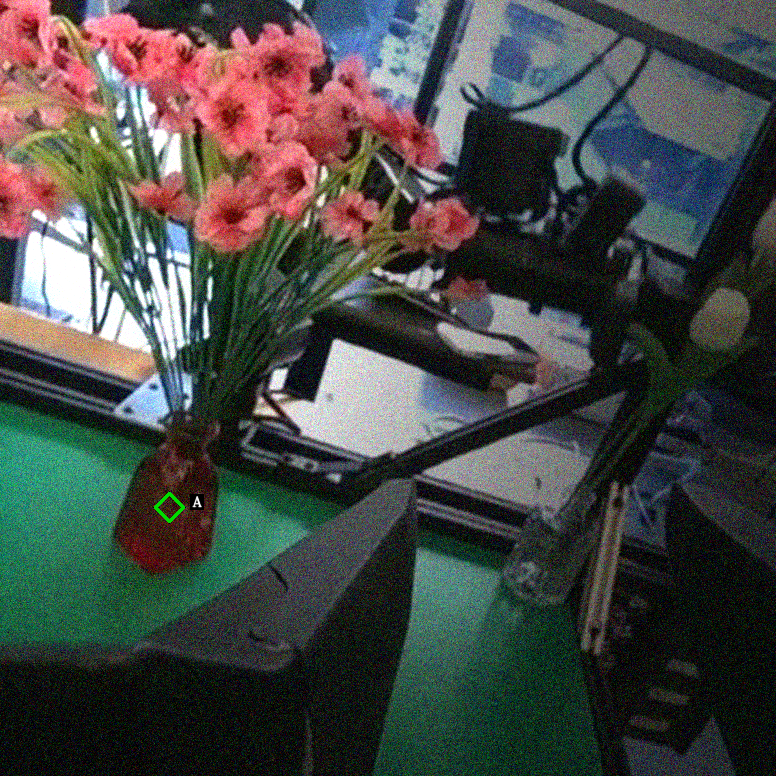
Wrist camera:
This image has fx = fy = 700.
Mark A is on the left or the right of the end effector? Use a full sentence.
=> Mark A is positioned to the gripper's left.
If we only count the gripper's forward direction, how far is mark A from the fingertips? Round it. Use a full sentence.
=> Along the tool axis, mark A sits beyond the tool tip by 33 cm.
